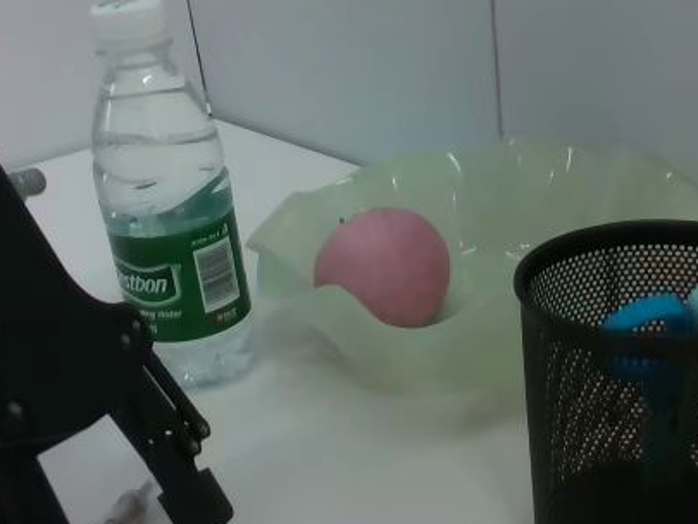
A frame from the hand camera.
Tell me the distance from the viewpoint to the spot at pixel 462,354. [inches] Answer: about 16.8 inches
Tell me the distance from the viewpoint to the spot at pixel 624,386. [inches] Answer: about 11.7 inches
Tell me the distance from the viewpoint to the pink peach at 381,266. [inches] Answer: about 19.3 inches
Tell me the distance from the viewpoint to the pale green fruit plate at 474,269. [inches] Answer: about 22.3 inches
Tell me the distance from the viewpoint to the spot at pixel 81,440. [inches] Answer: about 18.7 inches
Tell me the distance from the viewpoint to the spot at pixel 395,336. [inches] Answer: about 16.9 inches
